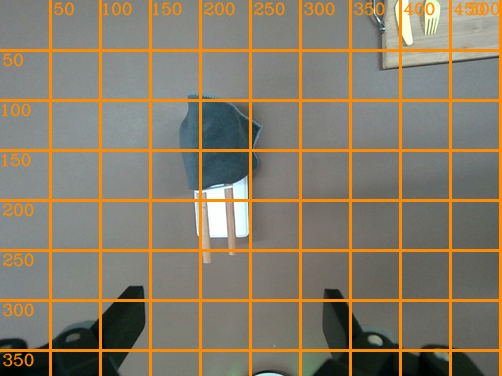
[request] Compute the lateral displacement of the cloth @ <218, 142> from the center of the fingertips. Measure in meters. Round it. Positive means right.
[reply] -0.04
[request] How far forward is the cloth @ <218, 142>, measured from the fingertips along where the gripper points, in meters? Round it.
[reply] 0.32
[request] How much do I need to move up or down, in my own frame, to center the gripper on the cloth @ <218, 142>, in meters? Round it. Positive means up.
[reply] 0.11
